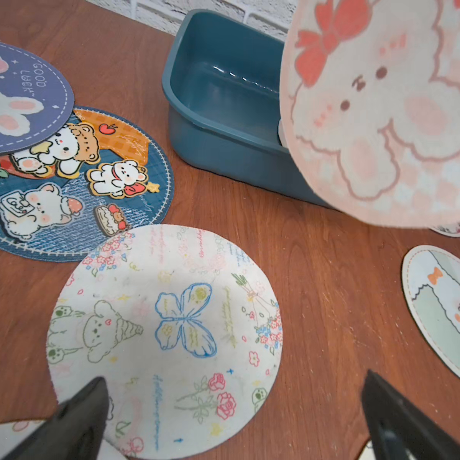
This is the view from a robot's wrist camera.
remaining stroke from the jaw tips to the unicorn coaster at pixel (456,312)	18 centimetres
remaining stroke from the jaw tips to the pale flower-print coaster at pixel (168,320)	9 centimetres
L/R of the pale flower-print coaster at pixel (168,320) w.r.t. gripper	left
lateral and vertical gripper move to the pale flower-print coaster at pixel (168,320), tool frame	left by 6 centimetres and down by 6 centimetres
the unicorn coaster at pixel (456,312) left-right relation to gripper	right
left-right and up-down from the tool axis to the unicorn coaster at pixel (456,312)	right by 27 centimetres and down by 14 centimetres
